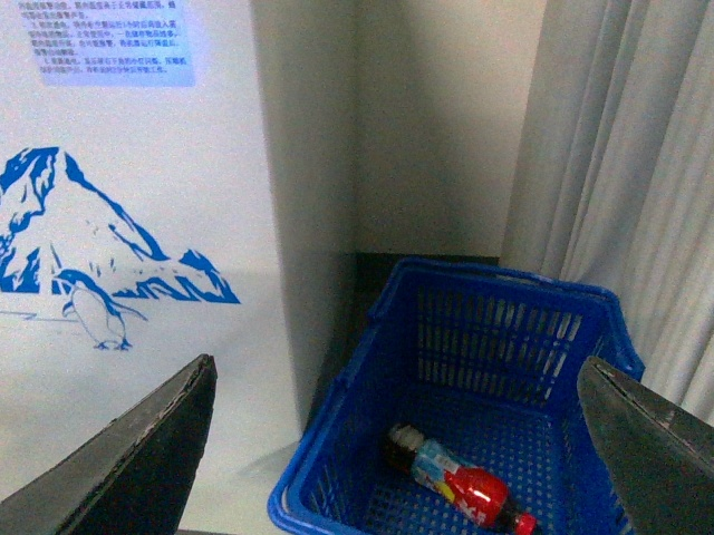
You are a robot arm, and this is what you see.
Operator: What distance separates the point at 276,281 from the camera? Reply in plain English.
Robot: Along the camera's viewing axis, the point at 276,281 is 0.349 m out.
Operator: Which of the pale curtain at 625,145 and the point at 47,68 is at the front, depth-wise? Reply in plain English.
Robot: Of the pale curtain at 625,145 and the point at 47,68, the camera is closer to the point at 47,68.
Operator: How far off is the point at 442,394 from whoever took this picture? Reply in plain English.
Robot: The point at 442,394 appears at a camera distance of 0.750 m.
